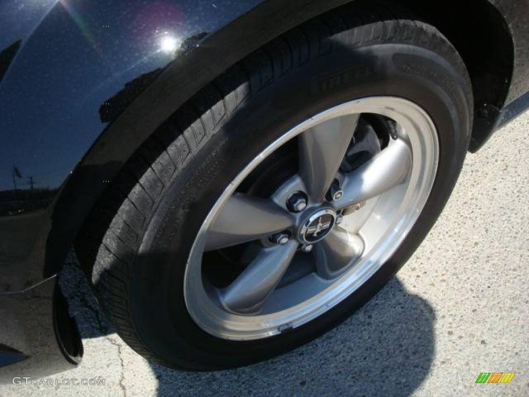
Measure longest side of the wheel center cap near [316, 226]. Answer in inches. 2.7 in
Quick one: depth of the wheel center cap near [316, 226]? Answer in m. 1.350 m
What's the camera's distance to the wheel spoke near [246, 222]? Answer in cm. 128.3 cm
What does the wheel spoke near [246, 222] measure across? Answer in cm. 6.9 cm
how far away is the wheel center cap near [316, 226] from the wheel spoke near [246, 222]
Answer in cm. 12.4 cm
